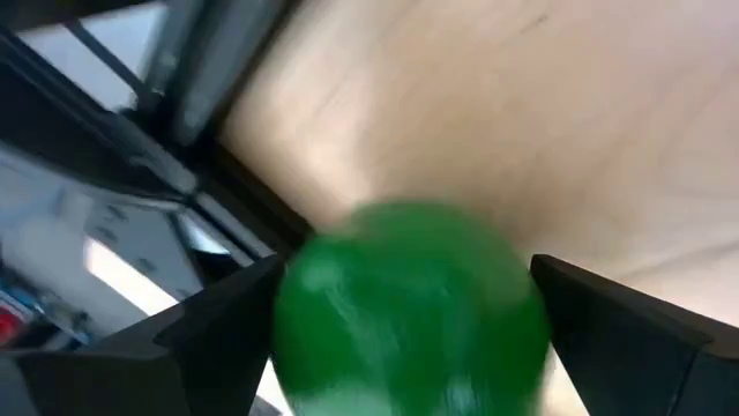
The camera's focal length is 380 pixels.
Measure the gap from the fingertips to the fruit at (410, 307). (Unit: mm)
approximately 42 mm

